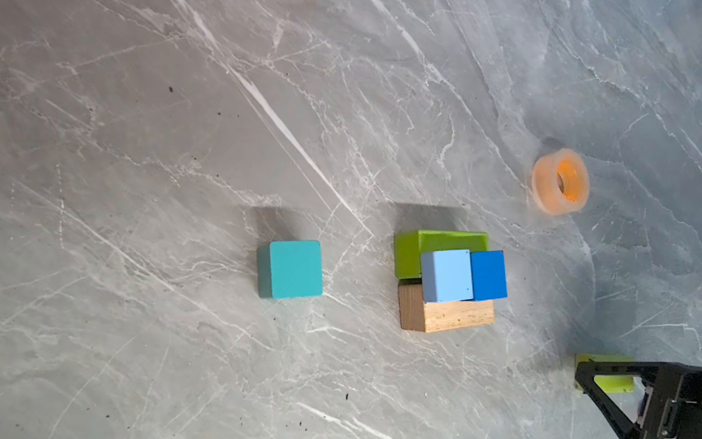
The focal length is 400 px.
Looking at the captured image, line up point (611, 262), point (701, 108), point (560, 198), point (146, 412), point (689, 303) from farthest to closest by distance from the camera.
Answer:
point (701, 108), point (689, 303), point (611, 262), point (560, 198), point (146, 412)

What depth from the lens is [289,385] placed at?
23.9 centimetres

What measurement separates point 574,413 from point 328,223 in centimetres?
27.4

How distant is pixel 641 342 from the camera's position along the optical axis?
1.318 feet

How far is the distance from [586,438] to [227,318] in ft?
1.091

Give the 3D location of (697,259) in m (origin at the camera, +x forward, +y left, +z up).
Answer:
(0.467, -0.395, -0.045)

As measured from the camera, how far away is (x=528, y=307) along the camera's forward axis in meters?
0.339

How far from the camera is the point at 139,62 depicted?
0.767 ft

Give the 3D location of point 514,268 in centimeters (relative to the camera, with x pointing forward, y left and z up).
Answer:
(33.8, -13.6, -4.0)

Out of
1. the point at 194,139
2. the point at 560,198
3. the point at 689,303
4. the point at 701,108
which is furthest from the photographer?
the point at 701,108

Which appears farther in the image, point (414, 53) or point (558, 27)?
point (558, 27)

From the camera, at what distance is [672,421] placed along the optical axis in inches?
10.17

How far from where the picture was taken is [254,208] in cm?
24.9

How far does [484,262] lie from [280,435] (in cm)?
16.5

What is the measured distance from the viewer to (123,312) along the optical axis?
8.17 inches

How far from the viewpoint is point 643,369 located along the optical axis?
0.281m

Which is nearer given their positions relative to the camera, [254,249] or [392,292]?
[254,249]

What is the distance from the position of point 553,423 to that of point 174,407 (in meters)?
0.304

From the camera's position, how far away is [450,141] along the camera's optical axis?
328 mm

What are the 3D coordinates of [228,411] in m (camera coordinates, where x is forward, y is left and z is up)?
(0.221, 0.071, -0.104)

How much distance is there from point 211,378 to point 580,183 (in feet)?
1.103

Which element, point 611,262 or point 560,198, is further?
point 611,262
